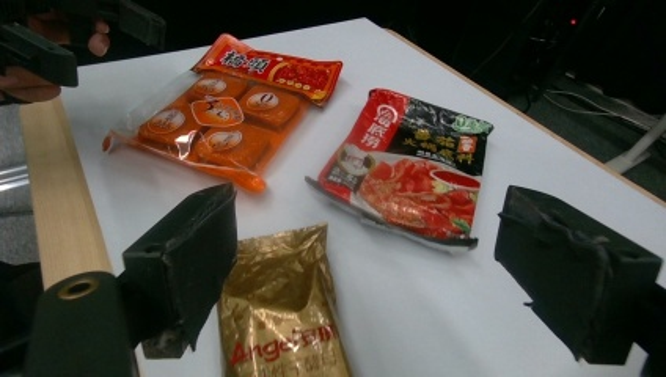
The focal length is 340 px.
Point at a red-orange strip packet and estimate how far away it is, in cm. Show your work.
Location: (270, 66)
Edges: (204, 54), (334, 85)
Apparent span = √((334 - 204)² + (85 - 54)²) = 134 px
Physical span ≈ 18.6 cm
Distance from the camera = focal length × physical span / apparent span = 340 × 18.6 / 134 = 47.2 cm
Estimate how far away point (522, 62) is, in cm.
155.9
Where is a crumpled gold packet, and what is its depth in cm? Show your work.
Location: (285, 314)
Edges: (218, 319), (335, 300)
Apparent span = √((335 - 218)² + (319 - 300)²) = 119 px
Physical span ≈ 7.7 cm
Distance from the camera = focal length × physical span / apparent span = 340 × 7.7 / 119 = 22.0 cm
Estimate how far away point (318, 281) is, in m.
0.238
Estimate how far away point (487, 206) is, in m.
0.344
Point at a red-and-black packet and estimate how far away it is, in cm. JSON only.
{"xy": [417, 162], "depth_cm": 34.0}
